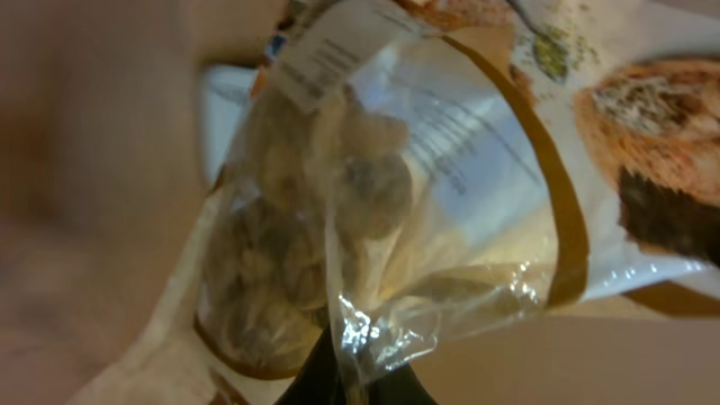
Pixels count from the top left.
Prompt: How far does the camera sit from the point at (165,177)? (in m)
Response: 0.230 m

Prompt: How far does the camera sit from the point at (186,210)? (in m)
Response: 0.251 m

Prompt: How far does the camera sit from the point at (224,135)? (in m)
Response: 0.260 m

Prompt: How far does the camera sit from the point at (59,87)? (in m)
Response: 0.171 m

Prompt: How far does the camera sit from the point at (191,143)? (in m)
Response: 0.239 m

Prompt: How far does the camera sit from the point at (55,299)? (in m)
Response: 0.197 m

